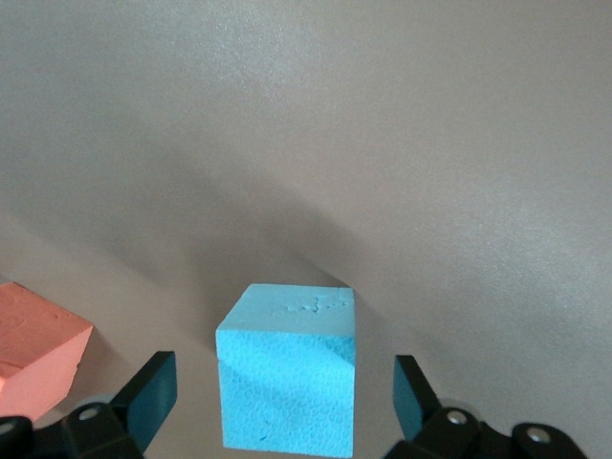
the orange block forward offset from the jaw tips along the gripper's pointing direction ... 4.1 cm
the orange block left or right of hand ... left
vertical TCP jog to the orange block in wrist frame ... up: 0.1 cm
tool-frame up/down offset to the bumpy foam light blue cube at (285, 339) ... up: 2.0 cm
